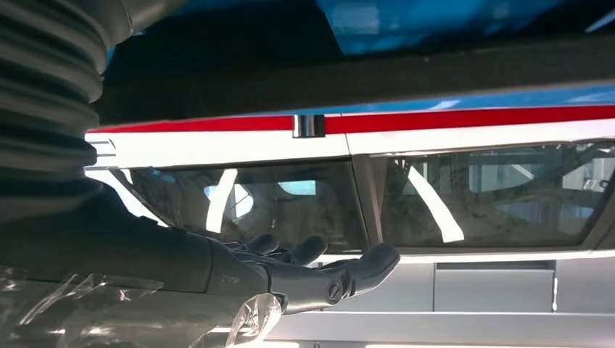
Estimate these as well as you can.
From the lens, pixel (388, 225) is about 36.9 inches away.
From the lens, pixel (352, 229) is about 37.3 inches away.
The straight-line distance between pixel (388, 225) and pixel (352, 229) is 4.2 inches.
